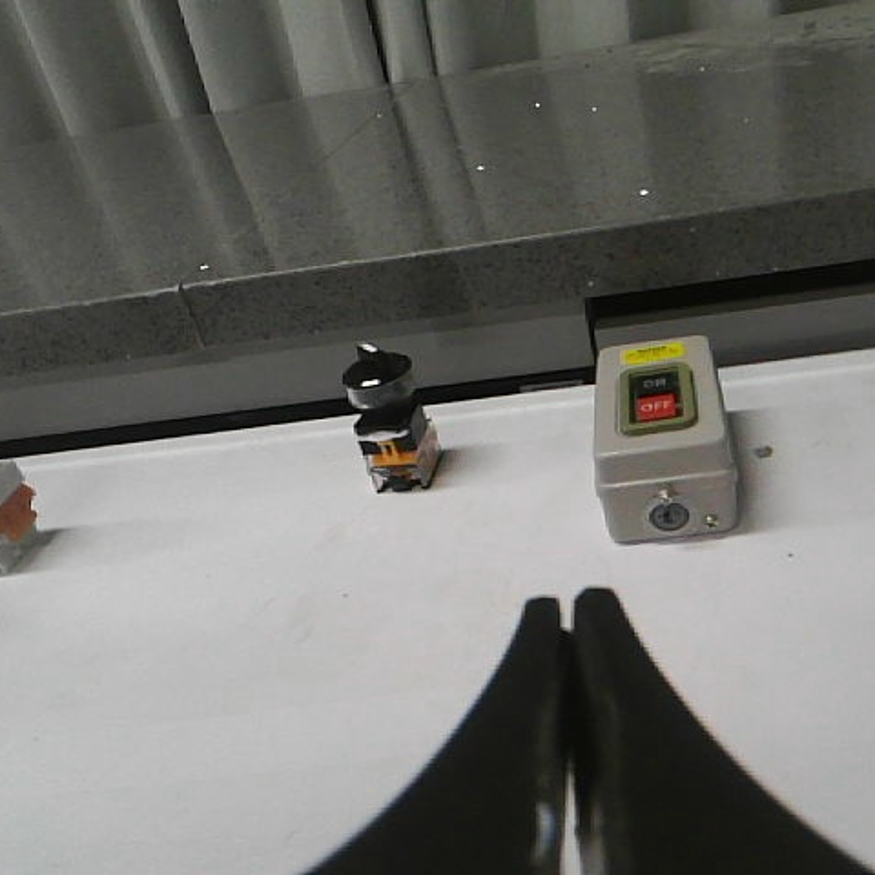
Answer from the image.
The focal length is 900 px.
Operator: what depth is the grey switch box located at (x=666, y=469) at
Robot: 37cm
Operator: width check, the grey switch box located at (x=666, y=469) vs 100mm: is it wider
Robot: no
